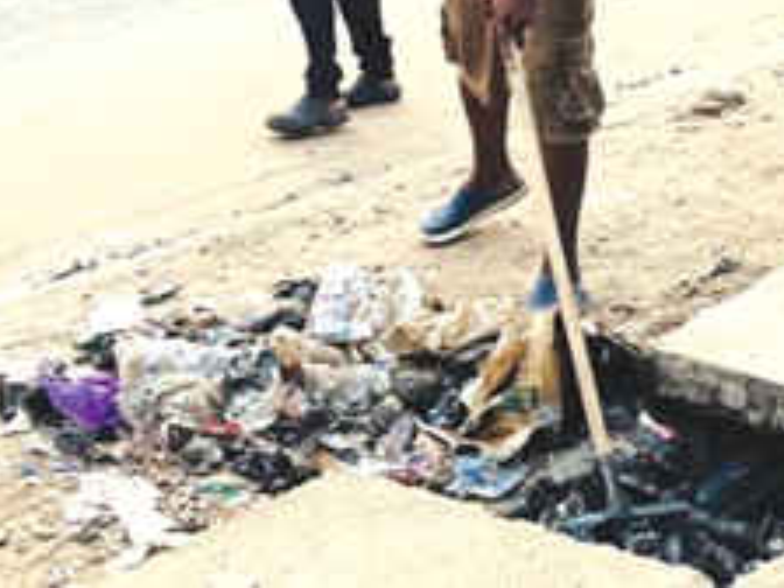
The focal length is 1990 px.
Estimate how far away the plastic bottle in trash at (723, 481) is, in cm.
414.5
